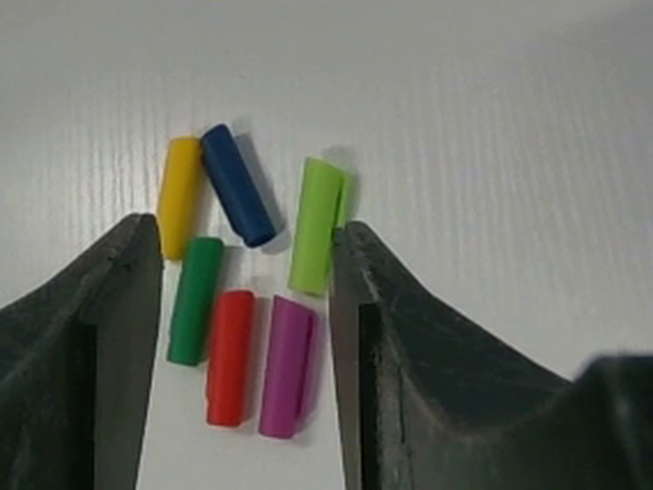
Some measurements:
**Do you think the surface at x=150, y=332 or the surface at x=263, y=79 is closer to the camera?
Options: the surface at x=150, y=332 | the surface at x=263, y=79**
the surface at x=150, y=332

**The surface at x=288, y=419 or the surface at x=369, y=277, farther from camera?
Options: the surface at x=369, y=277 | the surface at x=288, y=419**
the surface at x=288, y=419

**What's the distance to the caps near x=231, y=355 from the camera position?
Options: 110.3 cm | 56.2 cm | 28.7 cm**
28.7 cm

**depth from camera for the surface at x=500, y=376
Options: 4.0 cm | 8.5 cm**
8.5 cm

